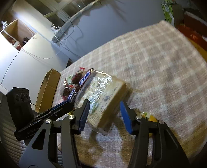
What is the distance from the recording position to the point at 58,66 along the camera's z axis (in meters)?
0.69

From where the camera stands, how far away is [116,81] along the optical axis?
5.74 inches

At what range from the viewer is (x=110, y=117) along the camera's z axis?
0.489ft

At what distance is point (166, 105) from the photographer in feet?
0.33

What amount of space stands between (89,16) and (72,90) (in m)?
0.60

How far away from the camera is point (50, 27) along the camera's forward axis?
63.0 centimetres

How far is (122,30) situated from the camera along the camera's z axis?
58.5cm

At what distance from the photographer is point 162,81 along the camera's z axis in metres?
0.12

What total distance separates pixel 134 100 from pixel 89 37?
0.70 m

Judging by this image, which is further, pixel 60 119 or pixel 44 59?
pixel 44 59

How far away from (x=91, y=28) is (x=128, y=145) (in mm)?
759

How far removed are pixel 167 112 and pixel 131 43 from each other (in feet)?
0.70

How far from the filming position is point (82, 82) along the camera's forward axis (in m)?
0.23

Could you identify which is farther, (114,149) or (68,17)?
(68,17)

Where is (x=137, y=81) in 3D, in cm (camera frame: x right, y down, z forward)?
(7.0, -0.1, 15.6)

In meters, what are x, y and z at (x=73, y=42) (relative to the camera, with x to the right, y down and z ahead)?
(-0.300, -0.388, 0.683)

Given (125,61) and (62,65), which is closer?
(125,61)
